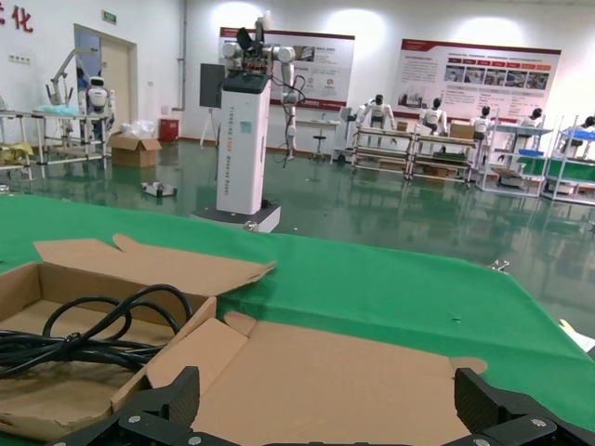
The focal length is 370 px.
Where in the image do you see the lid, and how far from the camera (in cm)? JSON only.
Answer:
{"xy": [325, 371], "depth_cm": 38.9}

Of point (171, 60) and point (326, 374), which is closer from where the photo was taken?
point (326, 374)

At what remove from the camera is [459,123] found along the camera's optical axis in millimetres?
6265

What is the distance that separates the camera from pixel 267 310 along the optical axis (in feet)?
1.629

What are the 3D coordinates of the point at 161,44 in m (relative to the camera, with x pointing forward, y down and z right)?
(6.537, -3.282, -2.502)

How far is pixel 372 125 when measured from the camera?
633.4cm

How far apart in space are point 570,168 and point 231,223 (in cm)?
538.3

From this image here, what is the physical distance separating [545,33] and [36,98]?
7.729 metres

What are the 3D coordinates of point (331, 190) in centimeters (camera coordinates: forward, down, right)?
(489.8, -47.3, 42.7)

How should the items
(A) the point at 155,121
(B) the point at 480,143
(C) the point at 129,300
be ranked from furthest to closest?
(A) the point at 155,121
(B) the point at 480,143
(C) the point at 129,300

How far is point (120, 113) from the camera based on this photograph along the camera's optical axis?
6.092 m

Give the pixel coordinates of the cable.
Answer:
(84, 334)

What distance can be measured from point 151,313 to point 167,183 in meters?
4.234

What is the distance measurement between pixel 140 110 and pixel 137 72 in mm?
614

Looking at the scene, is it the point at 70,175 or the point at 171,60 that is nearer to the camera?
the point at 70,175

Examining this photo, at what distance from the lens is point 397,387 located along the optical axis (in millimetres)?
378

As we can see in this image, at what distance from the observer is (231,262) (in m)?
0.636

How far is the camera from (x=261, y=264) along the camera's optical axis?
2.061ft

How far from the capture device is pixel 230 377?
34.1cm
